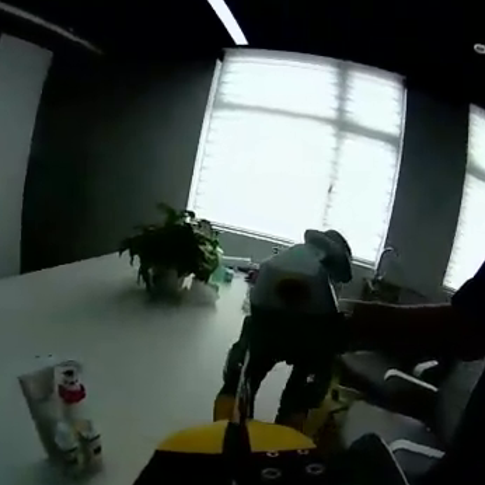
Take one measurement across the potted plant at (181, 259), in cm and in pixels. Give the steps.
Physical size ≈ 31.9 cm
Edge pixels: (147, 225), (203, 281)
Size in the image = √((203 - 147)² + (281 - 225)²) = 79 px
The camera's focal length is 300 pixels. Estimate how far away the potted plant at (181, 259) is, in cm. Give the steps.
Depth = focal length · physical size / size in the image = 300 · 31.9 / 79 = 121.1 cm
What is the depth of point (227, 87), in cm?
232.1
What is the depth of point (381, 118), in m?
1.959
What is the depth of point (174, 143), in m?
2.518
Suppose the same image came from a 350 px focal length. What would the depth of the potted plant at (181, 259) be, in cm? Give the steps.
Depth = focal length · physical size / size in the image = 350 · 31.9 / 79 = 141.3 cm
